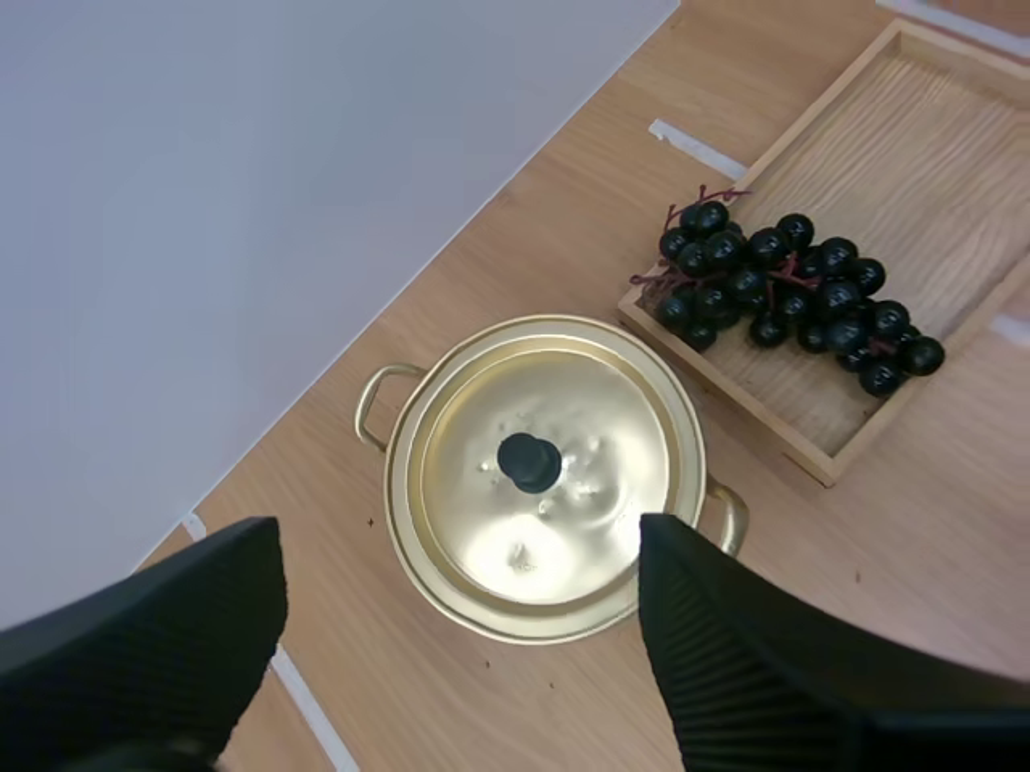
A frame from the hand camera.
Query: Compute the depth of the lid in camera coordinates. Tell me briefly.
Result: Depth: 0.325 m.
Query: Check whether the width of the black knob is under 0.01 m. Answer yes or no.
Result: No
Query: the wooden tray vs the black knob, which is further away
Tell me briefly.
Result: That's the wooden tray.
